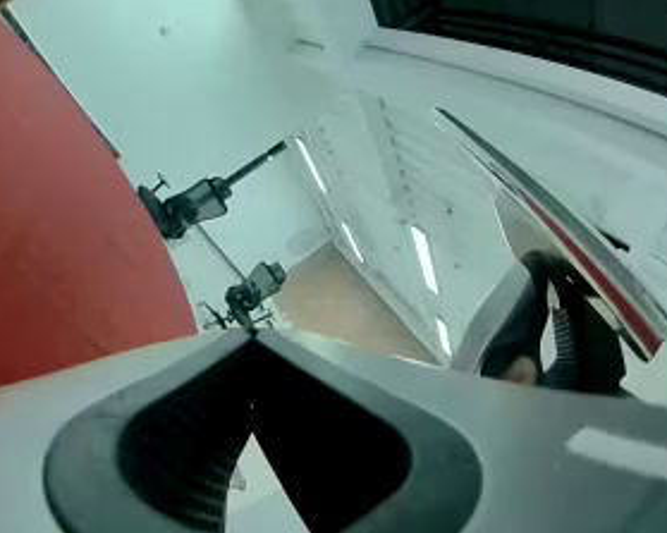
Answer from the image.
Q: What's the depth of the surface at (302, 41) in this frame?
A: Roughly 3819 millimeters.
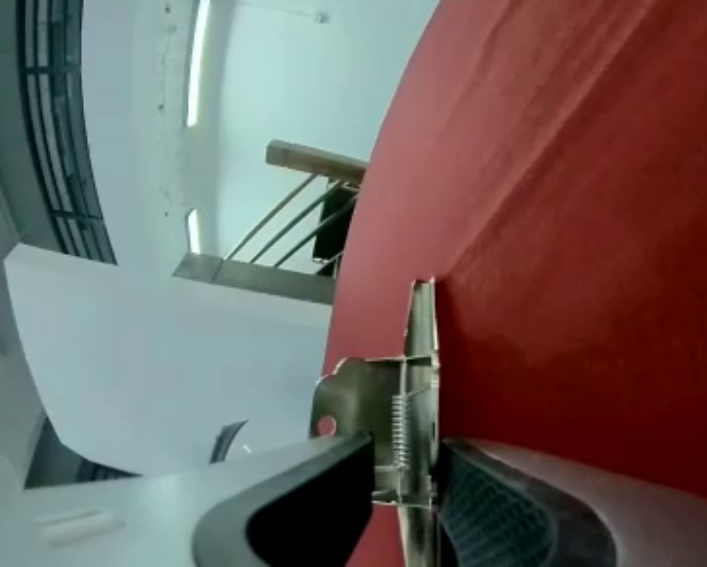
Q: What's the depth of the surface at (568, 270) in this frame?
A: Roughly 84 millimeters.
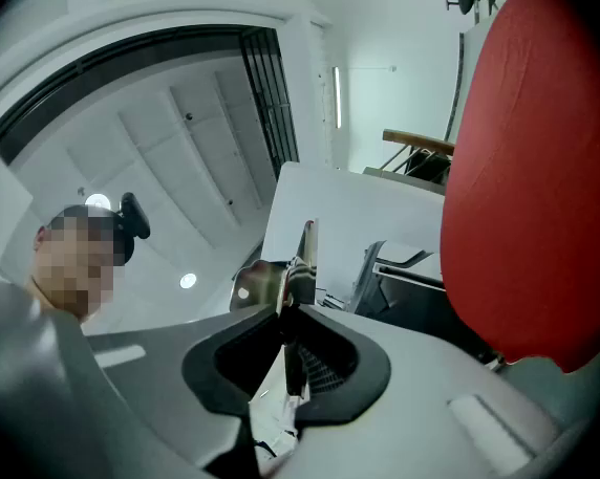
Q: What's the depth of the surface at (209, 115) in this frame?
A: Roughly 3927 millimeters.
